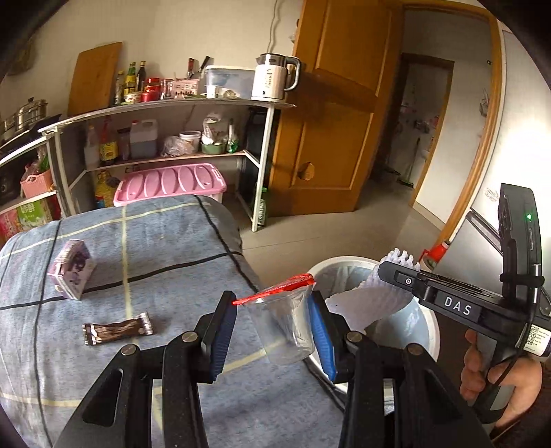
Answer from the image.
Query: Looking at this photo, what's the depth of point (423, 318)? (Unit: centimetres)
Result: Maybe 27.2 centimetres.
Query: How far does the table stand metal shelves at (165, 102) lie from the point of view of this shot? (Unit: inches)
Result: It's 24.3 inches away.
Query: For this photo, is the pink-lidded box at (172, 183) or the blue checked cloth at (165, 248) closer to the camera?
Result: The blue checked cloth is closer to the camera.
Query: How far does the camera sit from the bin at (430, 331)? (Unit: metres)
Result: 0.243 metres from the camera.
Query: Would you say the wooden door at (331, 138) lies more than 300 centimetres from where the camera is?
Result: Nope
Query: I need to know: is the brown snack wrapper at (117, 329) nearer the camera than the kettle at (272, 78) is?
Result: Yep
